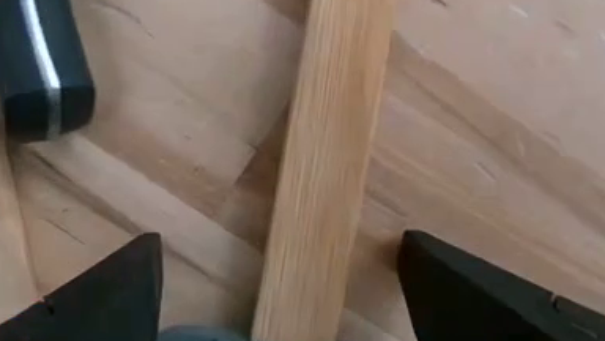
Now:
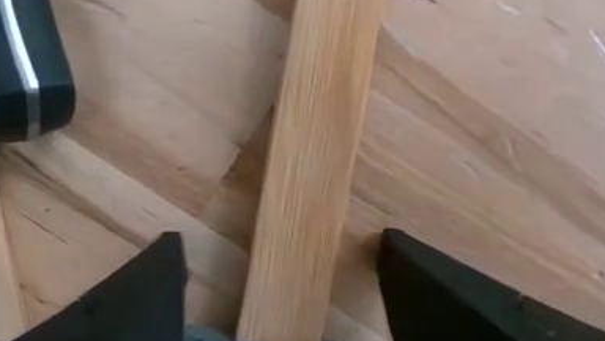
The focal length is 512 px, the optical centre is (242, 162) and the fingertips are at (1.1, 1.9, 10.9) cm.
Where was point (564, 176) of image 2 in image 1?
[576, 177]
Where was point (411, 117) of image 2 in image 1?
[424, 119]
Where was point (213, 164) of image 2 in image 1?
[228, 166]
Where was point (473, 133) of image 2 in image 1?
[485, 134]
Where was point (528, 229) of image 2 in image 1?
[541, 229]
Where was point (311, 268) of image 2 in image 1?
[325, 268]
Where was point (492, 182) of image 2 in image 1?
[504, 183]
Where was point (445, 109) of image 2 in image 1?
[456, 111]
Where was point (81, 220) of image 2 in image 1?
[97, 220]
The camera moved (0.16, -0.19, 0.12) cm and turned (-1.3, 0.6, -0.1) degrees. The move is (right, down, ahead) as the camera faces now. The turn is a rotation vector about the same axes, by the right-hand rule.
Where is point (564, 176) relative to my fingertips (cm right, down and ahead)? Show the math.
Same point in image 1: (576, 177)
Lens distortion: small
With the camera's turn undone = (576, 177) rotated by (1.3, -0.6, 0.1) degrees = (568, 166)
Disparity in y = 166 − 176 = -10 px
Pixels from centre = 166 − 162 = 4 px
Depth = (focal length × move down − pixels from centre × move ahead) ÷ disparity = (512 × (-0.19) − 4 × 0.12) ÷ (-10) = (-97.28 − 0.48) ÷ (-10) = -97.76 ÷ (-10) = 9.8 cm
Right of the camera = (x − centre x) × depth ÷ focal length = (564 − 242) × 9.8 ÷ 512 = 6.2 cm
Down from the camera = (y − centre y) × depth ÷ focal length = (176 − 162) × 9.8 ÷ 512 = 0.3 cm
Offset = (right, down, depth) − fingertips = (6.2, 0.3, 9.8) − (1.1, 1.9, 10.9) = (5.1, -1.6, -1.1) cm
Is that point where the fingertips would close? no
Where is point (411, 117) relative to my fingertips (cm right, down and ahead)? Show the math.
Same point in image 1: (424, 119)
Lens distortion: small
With the camera's turn undone = (424, 119) rotated by (1.3, -0.6, 0.1) degrees = (418, 108)
Disparity in y = 108 − 117 = -9 px, too small to triangulate
Depth ≈ 9.1 cm
Right of the camera = (x − centre x) × depth ÷ focal length = (411 − 242) × 9.1 ÷ 512 = 3.0 cm
Down from the camera = (y − centre y) × depth ÷ focal length = (117 − 162) × 9.1 ÷ 512 = -0.8 cm
Offset = (right, down, depth) − fingertips = (3.0, -0.8, 9.1) − (1.1, 1.9, 10.9) = (1.9, -2.7, -1.8) cm
Is that point where the fingertips would close? no
